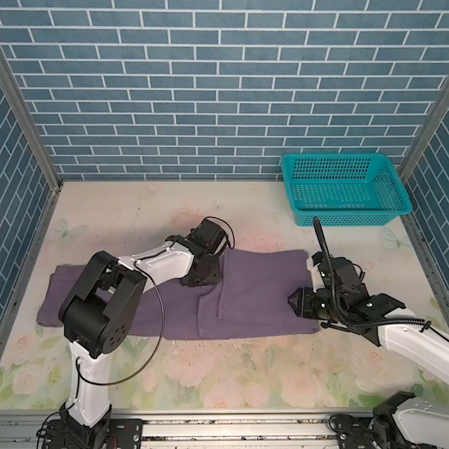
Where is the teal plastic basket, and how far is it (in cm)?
(355, 188), 122.5 cm
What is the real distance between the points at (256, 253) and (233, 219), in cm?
13.4
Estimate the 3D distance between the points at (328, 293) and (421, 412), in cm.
23.7
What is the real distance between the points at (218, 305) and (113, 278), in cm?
41.3
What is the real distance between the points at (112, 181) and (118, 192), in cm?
8.0
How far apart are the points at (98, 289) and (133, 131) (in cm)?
65.1
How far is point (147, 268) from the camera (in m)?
0.583
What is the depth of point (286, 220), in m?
1.133
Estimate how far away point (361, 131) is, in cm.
111.5
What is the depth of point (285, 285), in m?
0.943
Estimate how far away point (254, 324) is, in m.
0.892
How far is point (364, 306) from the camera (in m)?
0.631
